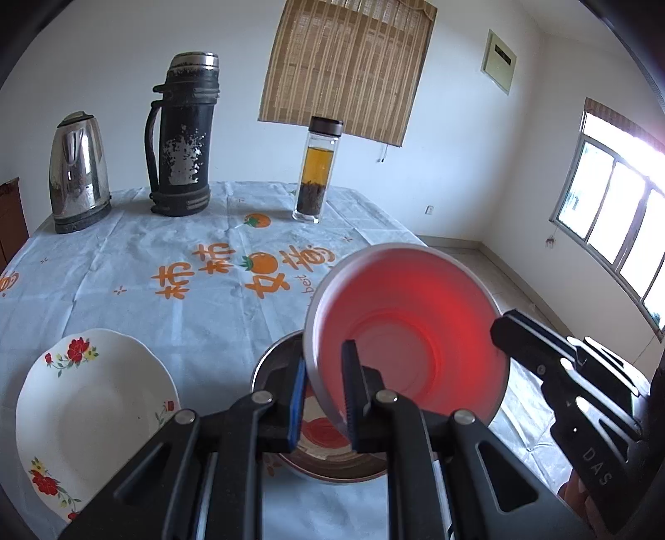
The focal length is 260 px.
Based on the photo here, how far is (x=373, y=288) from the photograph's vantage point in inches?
6.35

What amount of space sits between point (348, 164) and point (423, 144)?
2.509 feet

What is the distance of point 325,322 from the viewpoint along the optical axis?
0.451 feet

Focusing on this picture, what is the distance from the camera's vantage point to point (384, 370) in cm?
15.9

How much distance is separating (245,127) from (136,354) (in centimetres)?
174.0

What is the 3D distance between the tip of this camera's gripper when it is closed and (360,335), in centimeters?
4.3

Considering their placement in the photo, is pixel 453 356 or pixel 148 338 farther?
pixel 148 338

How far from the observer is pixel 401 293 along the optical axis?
0.163 metres

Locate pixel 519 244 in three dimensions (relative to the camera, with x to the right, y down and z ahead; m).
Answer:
(2.443, -0.493, 2.481)

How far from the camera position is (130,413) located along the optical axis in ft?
0.476

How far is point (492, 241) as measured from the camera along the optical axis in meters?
2.867

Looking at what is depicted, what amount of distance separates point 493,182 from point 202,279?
3.310 m

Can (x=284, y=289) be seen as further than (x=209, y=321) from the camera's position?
Yes

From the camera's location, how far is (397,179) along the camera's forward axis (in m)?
2.077

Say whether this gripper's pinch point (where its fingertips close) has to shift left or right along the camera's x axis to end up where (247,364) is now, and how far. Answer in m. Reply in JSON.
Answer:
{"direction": "left", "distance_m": 0.076}

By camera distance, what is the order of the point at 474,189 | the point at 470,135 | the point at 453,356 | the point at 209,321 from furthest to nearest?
1. the point at 474,189
2. the point at 470,135
3. the point at 209,321
4. the point at 453,356

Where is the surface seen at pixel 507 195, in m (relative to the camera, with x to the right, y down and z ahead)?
(2.376, -1.148, 2.529)

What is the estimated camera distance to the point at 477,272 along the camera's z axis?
2.507 m

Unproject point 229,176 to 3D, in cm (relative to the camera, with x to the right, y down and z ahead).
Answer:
(-68.3, -77.3, 161.6)

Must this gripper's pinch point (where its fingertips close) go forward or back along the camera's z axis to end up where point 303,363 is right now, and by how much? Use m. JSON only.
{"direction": "back", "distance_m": 0.025}

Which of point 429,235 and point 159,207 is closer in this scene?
point 159,207

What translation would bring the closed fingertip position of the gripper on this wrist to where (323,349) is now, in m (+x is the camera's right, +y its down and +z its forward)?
(0.000, 0.003, 0.012)

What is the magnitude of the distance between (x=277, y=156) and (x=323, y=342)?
1.820 m

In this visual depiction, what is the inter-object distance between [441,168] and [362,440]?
103.58 inches

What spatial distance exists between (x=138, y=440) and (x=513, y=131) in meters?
3.658

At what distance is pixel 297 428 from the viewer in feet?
0.241

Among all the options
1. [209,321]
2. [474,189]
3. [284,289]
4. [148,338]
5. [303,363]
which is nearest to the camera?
[303,363]
